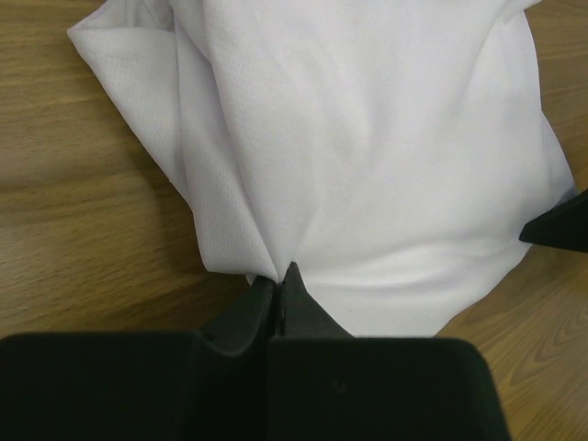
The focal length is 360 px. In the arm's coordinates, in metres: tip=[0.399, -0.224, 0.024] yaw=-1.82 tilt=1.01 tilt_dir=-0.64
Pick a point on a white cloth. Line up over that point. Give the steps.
White cloth: pixel (368, 142)
Where the gripper would land: (278, 269)
Gap right in the picture ≈ 0.041 m
Gap up in the picture ≈ 0.056 m
Picture right, in the arm's axes = (cos(yaw), sin(yaw)) = (cos(-1.82), sin(-1.82)) = (-0.247, -0.969)
Picture up, in the arm's axes = (-sin(yaw), cos(yaw)) = (0.969, -0.247)
Move = gap right × picture right + gap up × picture up = 0.041 × (-0.247, -0.969) + 0.056 × (0.969, -0.247) = (0.044, -0.054) m
Goal = tip + move = (0.399, -0.224) + (0.044, -0.054) = (0.443, -0.278) m
Distance to move = √(0.044² + (-0.054)²) = 0.070 m
Lined up before the move (within 0.02 m)? 0.070 ≥ 0.02, so no
